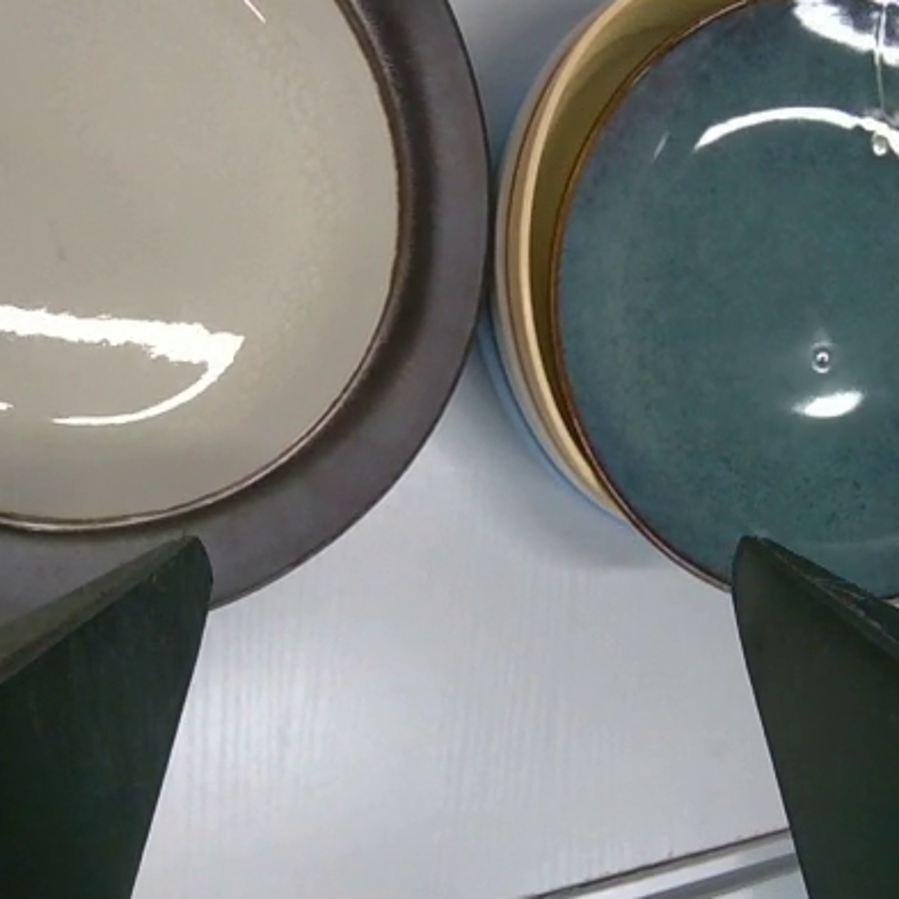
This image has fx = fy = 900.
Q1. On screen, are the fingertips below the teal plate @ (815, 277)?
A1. Yes.

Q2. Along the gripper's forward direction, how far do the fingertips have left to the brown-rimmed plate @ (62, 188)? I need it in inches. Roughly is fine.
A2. Still 4 inches.

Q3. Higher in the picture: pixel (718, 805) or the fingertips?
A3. The fingertips are higher in the picture.

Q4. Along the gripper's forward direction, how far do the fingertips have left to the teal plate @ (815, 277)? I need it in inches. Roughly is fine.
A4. Still 7 inches.

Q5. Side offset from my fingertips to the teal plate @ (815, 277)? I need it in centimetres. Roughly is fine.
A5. It comes to 12 centimetres right.

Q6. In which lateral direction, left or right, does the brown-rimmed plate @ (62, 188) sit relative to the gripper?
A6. Left, judging by the image.

